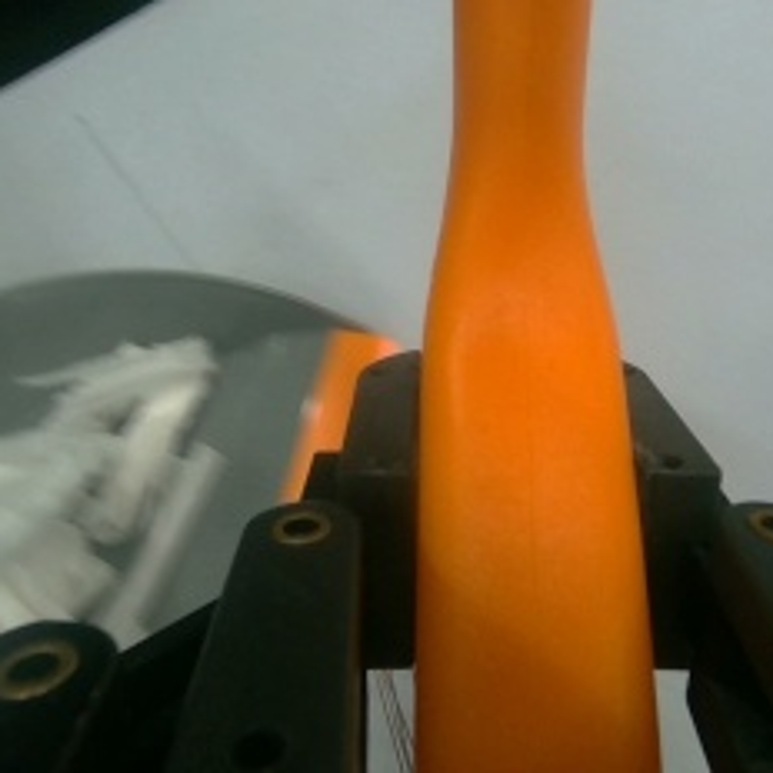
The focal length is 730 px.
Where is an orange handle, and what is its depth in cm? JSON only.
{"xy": [534, 604], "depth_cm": 6.8}
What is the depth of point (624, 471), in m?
0.077
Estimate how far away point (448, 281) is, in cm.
8.7
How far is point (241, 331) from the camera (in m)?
0.197
